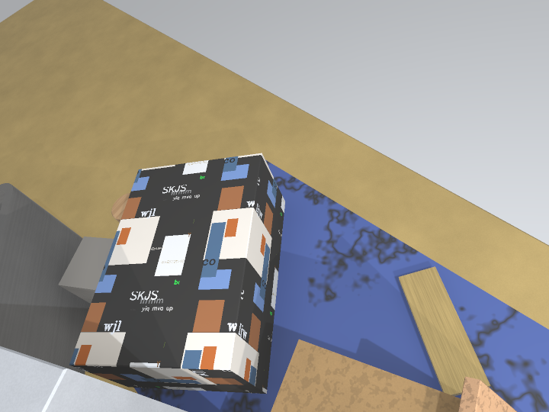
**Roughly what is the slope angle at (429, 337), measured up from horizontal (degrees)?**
0°

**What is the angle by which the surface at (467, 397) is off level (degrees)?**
28°

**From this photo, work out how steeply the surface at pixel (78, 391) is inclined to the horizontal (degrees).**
90°

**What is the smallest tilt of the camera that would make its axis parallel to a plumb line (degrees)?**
39°

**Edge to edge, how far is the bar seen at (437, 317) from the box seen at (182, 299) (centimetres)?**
10.3 centimeters

